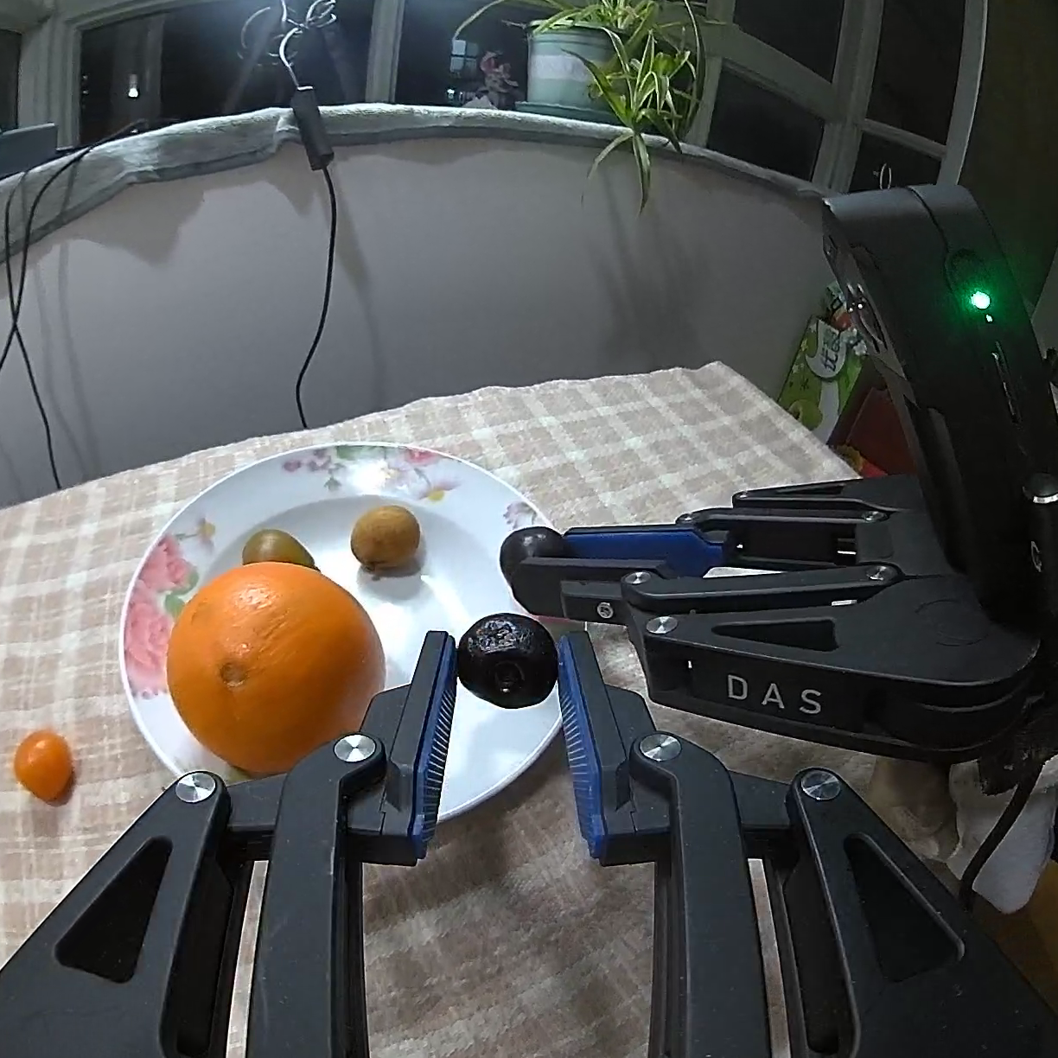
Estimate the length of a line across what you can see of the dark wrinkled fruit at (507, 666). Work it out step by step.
Physical size ≈ 2.4 cm
Opposite edges: (507, 613), (507, 709)
Size in the image = 709 - 613 = 96 px
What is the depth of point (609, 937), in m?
0.127
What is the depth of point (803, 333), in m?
0.714
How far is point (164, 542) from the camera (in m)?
0.190
